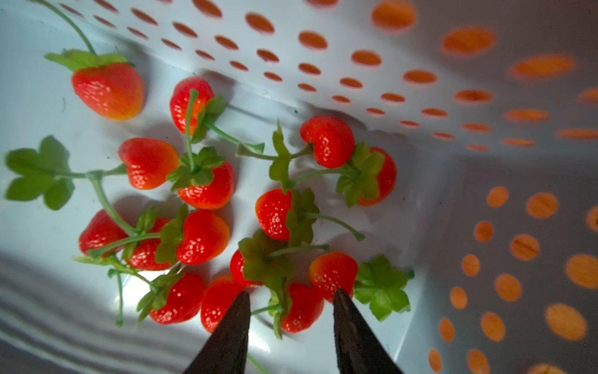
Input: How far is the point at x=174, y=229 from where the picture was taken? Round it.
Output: 4 in
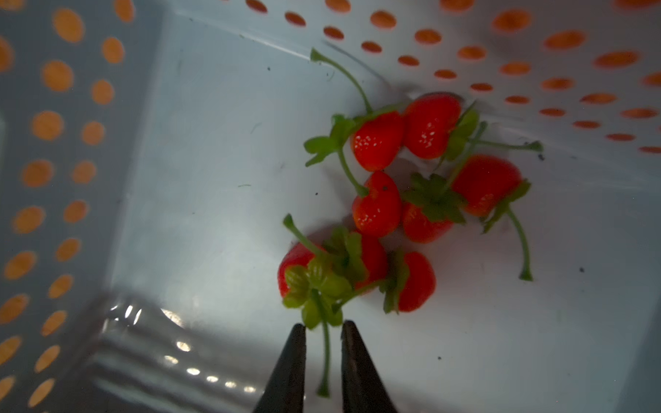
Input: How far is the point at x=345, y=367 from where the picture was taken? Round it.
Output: 3 in
